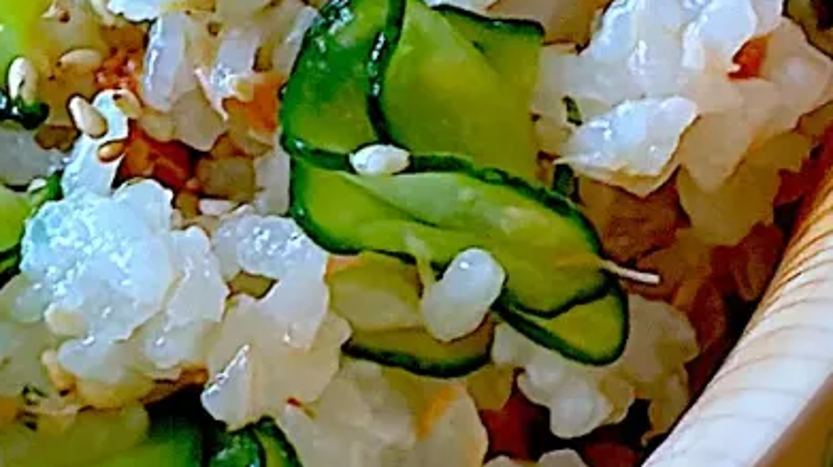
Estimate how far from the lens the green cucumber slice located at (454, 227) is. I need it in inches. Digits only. 12.5
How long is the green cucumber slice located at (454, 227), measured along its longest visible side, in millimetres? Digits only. 30
